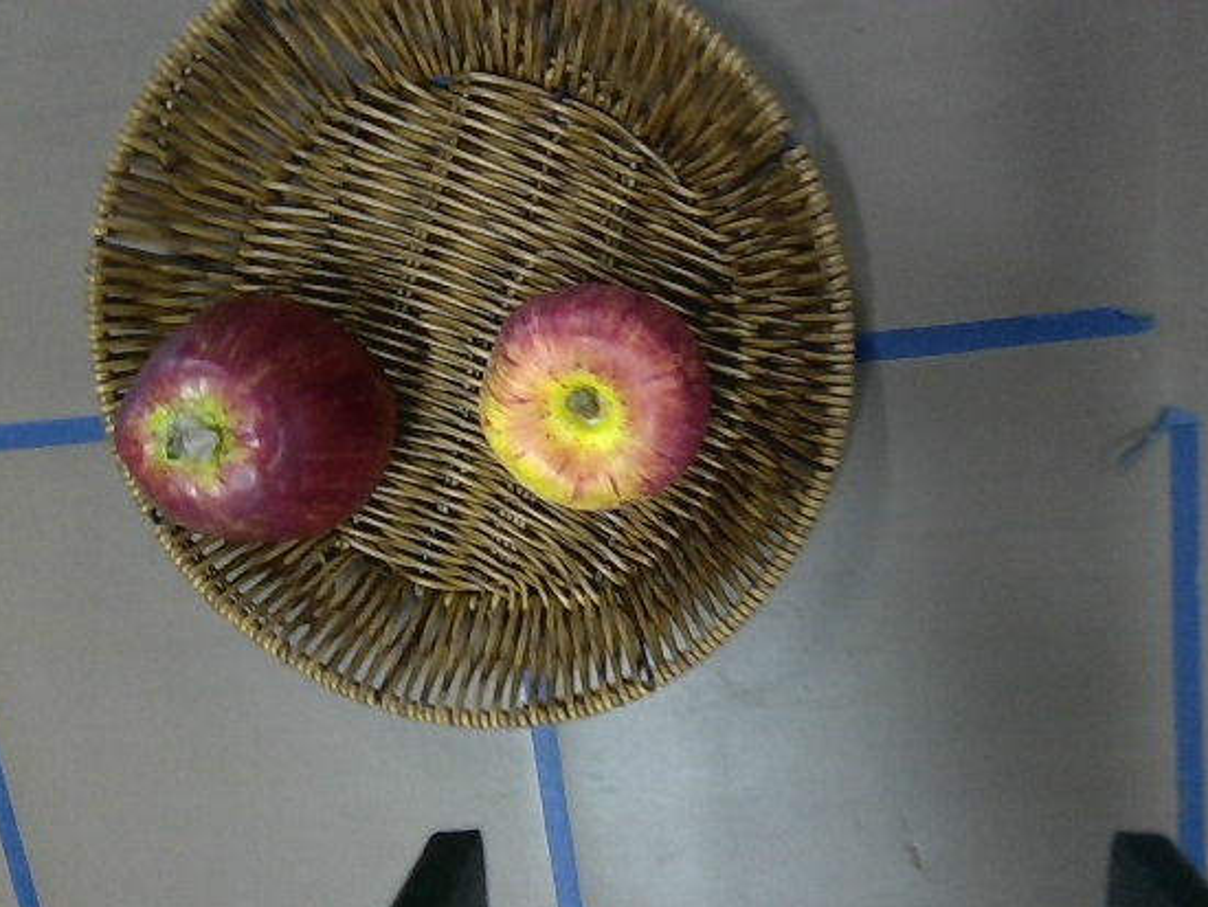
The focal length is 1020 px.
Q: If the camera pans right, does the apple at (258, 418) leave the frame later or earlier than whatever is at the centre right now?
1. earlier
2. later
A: 1.
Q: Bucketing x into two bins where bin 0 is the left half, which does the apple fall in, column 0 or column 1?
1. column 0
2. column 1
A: 1.
